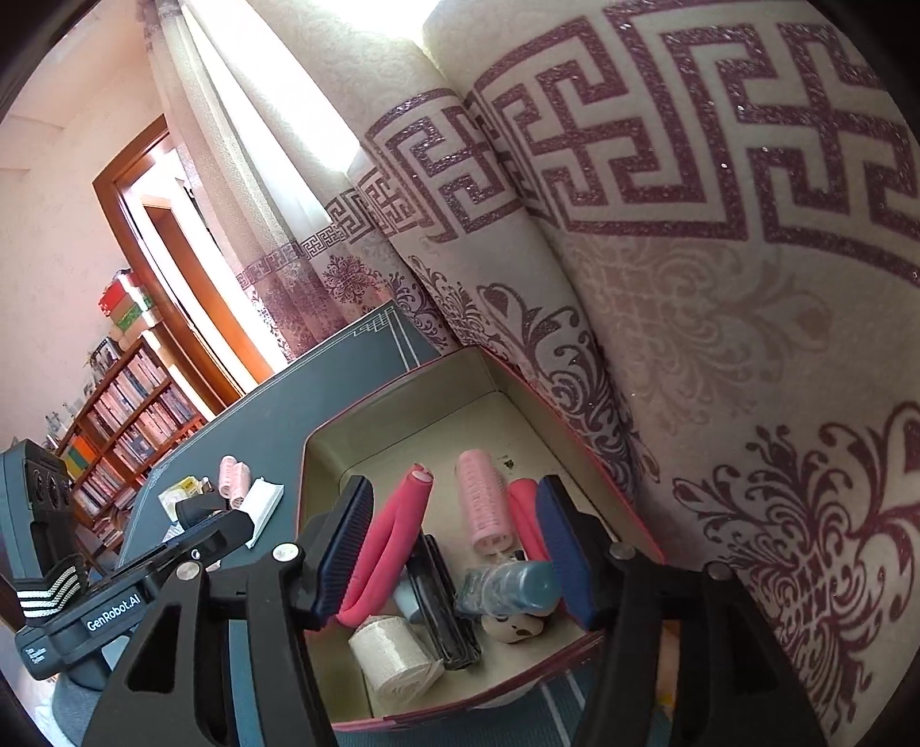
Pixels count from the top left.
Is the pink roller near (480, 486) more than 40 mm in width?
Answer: No
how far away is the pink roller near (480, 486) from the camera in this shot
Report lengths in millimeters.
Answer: 215 mm
